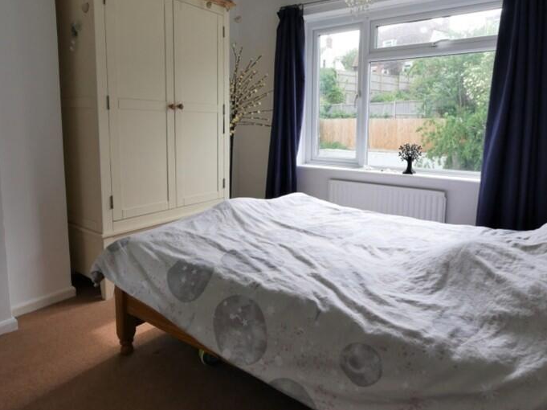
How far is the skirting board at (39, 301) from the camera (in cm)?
190.5
